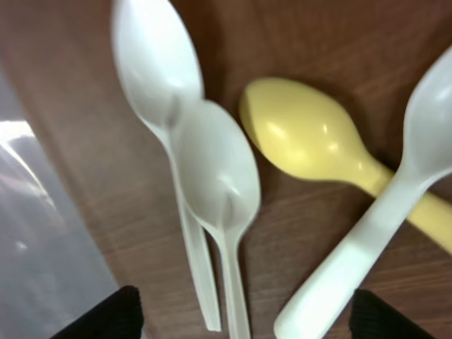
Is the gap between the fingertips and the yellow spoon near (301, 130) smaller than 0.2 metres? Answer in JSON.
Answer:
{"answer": true}
